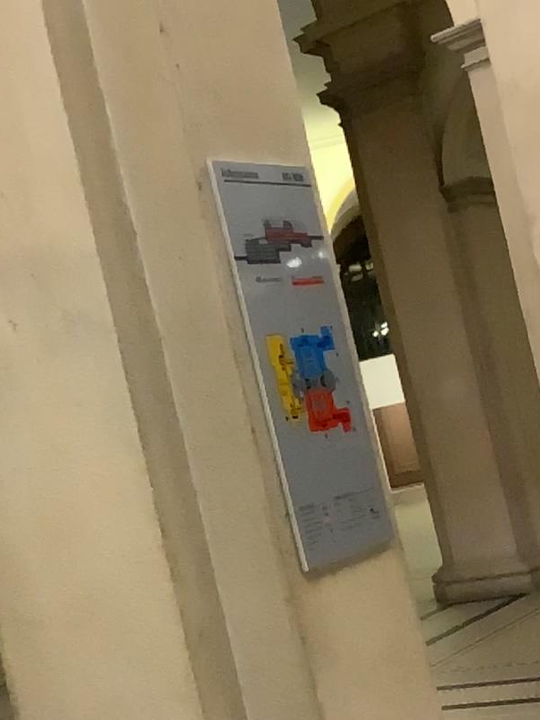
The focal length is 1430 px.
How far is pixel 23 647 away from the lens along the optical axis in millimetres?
3143

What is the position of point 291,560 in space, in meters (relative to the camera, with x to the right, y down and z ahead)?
(0.05, 0.43, 3.04)

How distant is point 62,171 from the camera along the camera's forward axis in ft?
9.87

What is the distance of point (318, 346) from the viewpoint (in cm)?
325

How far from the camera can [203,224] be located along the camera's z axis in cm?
308

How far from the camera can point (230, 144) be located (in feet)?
10.5

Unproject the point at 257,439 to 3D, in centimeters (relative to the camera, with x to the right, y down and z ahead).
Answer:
(-3, 17, 303)

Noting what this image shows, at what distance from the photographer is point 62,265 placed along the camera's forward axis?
3011 millimetres

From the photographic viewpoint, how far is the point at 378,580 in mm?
3183

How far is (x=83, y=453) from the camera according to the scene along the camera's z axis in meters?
3.01

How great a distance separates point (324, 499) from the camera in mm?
3157
